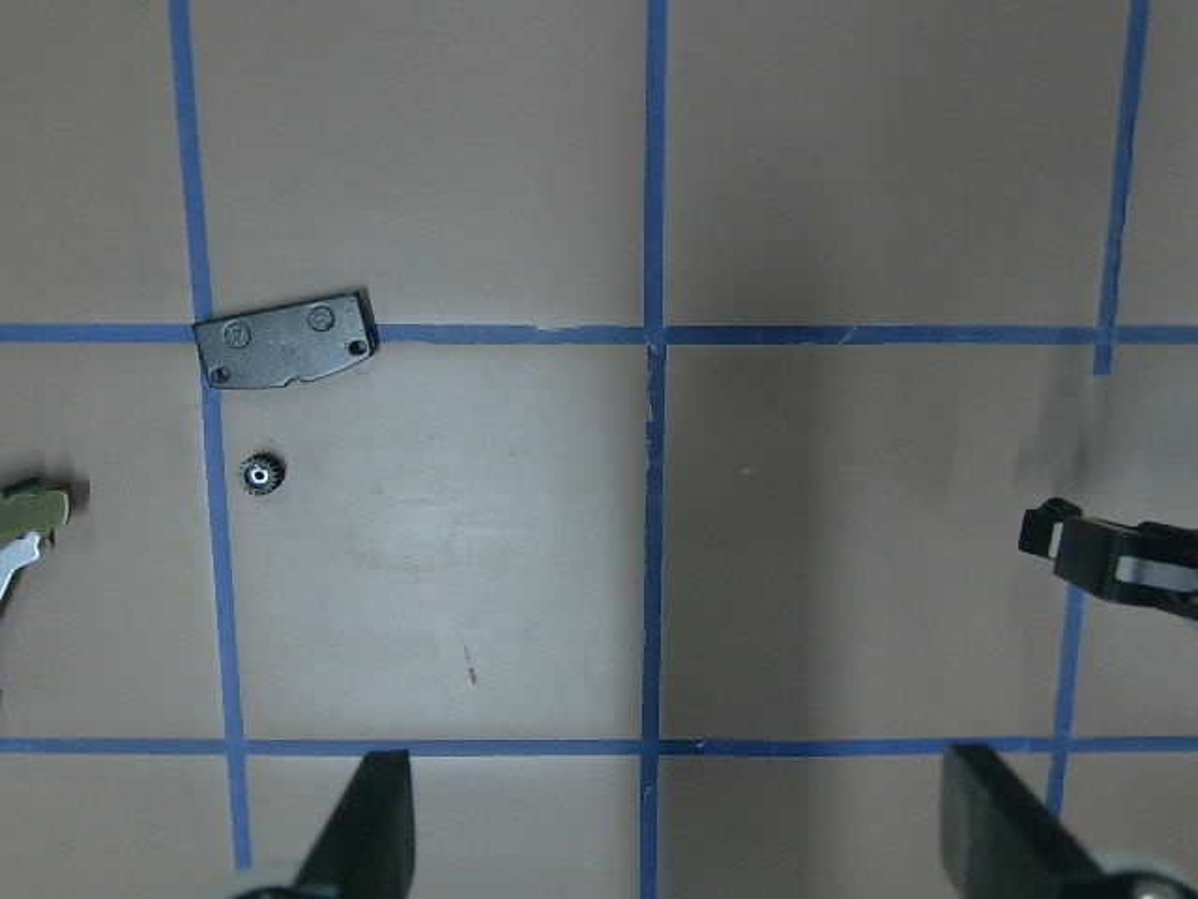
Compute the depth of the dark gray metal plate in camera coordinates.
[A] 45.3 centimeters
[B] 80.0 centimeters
[A] 45.3 centimeters
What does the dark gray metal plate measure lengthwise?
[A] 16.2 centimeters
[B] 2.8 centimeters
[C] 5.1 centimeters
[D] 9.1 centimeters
[D] 9.1 centimeters
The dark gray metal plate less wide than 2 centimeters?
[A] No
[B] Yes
[A] No
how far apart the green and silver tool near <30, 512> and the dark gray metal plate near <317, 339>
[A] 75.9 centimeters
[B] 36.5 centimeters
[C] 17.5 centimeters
[C] 17.5 centimeters
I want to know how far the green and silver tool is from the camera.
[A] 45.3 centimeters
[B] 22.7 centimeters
[A] 45.3 centimeters
